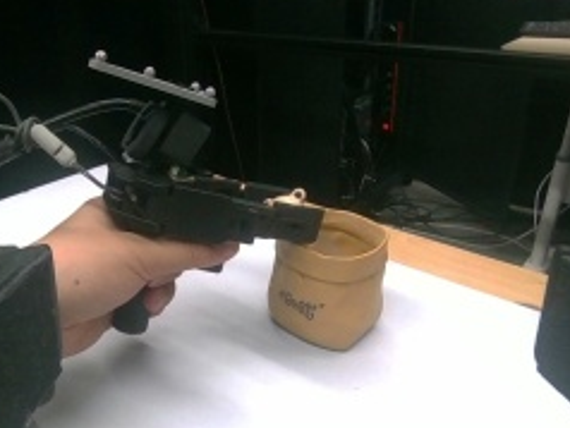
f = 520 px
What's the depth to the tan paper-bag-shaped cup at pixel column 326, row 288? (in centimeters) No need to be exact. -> roughly 34 centimeters
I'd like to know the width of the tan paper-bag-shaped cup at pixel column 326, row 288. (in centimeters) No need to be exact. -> roughly 8 centimeters
